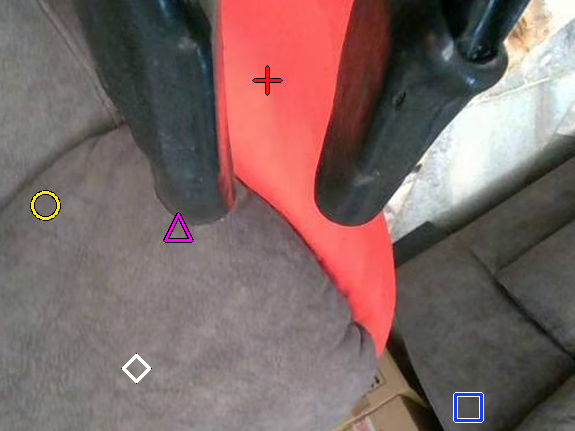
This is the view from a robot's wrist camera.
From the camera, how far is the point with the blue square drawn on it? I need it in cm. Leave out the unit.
75.3
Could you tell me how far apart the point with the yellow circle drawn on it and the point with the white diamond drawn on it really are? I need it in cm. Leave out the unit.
10.8
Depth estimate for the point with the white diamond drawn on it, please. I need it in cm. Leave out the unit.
24.8
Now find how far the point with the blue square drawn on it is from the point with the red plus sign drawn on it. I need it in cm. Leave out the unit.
70.5
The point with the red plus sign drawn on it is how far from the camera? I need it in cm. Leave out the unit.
25.9
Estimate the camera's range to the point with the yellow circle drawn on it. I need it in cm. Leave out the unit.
26.0
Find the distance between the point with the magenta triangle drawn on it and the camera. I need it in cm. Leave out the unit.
24.5
